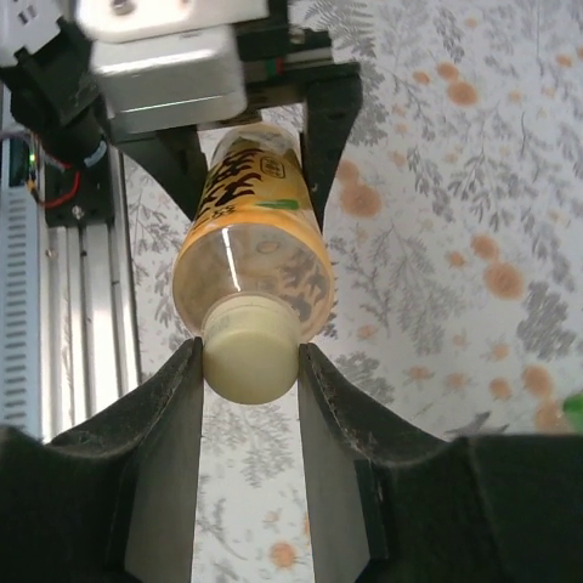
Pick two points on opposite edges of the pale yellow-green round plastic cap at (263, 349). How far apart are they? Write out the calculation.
Actual size ≈ 2.8 cm
Endpoints: (203, 349), (298, 349)
Apparent size = 298 - 203 = 95 px
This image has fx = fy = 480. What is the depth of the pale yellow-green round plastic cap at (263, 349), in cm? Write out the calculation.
Depth = focal length * actual size / apparent size = 480 * 2.8 / 95 = 14.1 cm
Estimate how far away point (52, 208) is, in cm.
50.2
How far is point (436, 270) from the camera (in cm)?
50.1
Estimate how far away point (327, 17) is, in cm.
65.2
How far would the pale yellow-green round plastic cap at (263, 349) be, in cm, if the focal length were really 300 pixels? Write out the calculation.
Depth = focal length * actual size / apparent size = 300 * 2.8 / 95 = 8.8 cm
